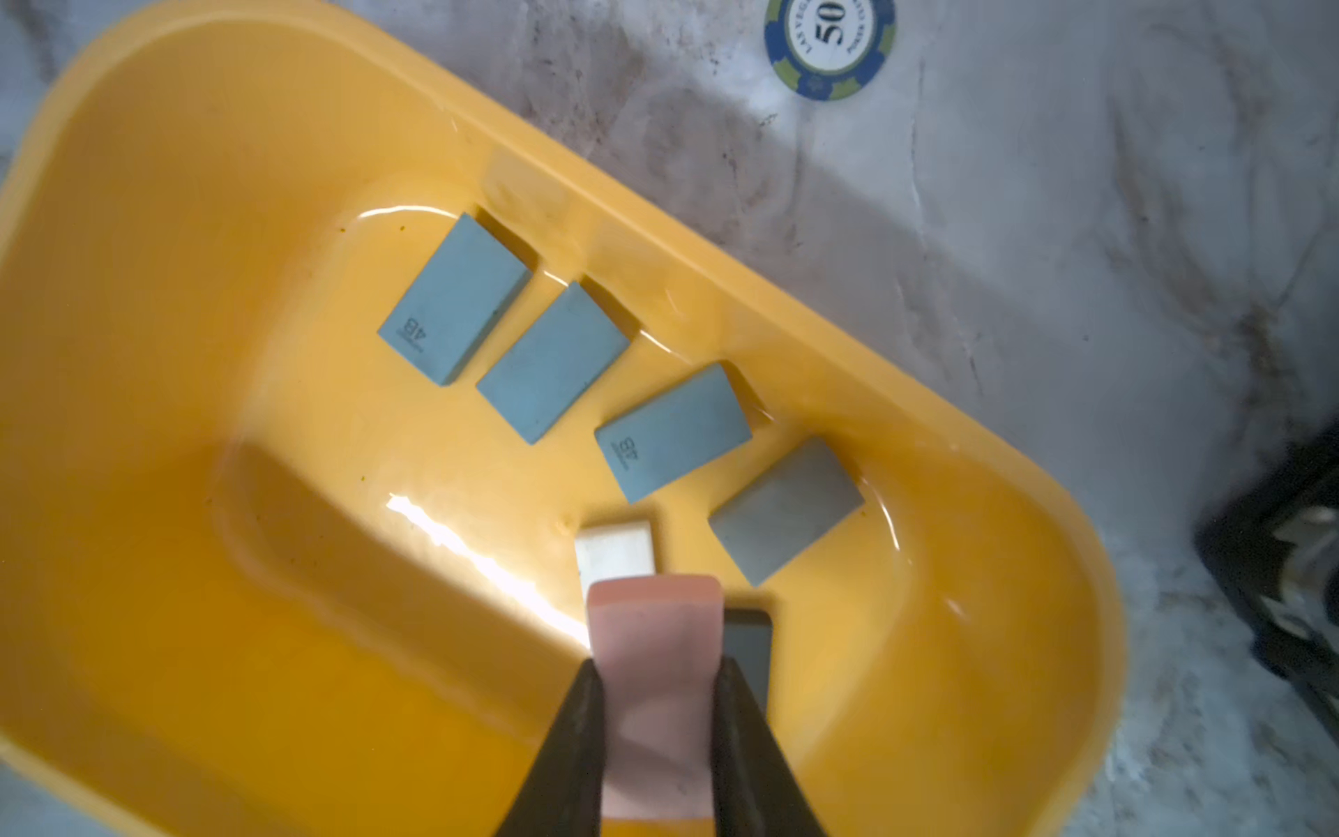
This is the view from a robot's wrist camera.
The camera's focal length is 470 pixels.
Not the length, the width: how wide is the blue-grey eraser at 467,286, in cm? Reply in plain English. A grasp on the blue-grey eraser at 467,286 requires a jaw opening of about 2.6 centimetres.
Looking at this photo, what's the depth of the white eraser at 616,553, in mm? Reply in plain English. Along the camera's viewing axis, the white eraser at 616,553 is 149 millimetres out.
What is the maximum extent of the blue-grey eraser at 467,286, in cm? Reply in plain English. The overall length of the blue-grey eraser at 467,286 works out to 4.3 centimetres.
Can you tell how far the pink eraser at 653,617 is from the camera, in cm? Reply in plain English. The pink eraser at 653,617 lies at roughly 8.3 centimetres from the camera.
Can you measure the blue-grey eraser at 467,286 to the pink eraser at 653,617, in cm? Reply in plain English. Taking depth into account, the blue-grey eraser at 467,286 and the pink eraser at 653,617 are 10.7 centimetres apart.
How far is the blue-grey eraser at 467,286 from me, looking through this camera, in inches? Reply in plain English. From the lens, the blue-grey eraser at 467,286 is about 5.6 inches away.
